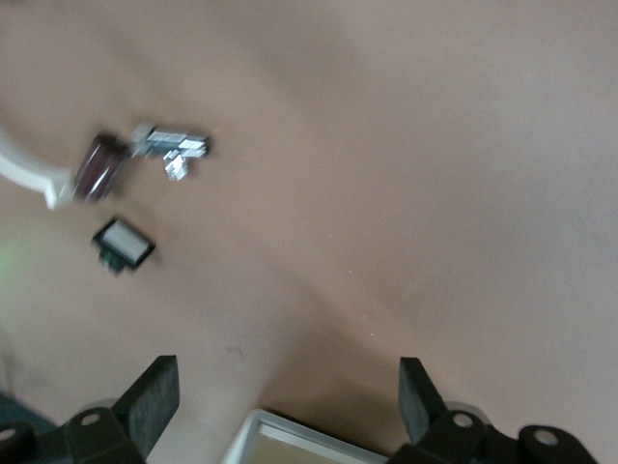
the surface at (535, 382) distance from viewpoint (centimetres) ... 38.5
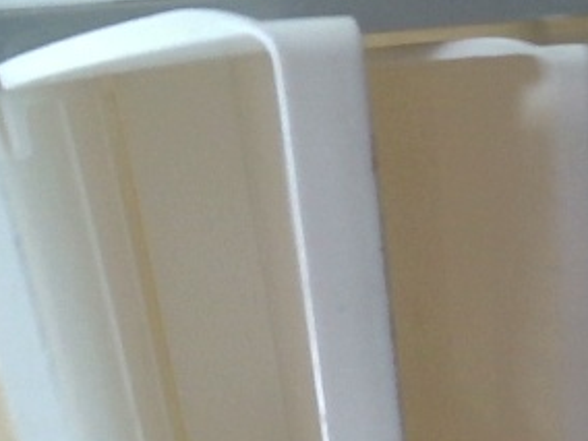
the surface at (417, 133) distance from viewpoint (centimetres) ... 23.4
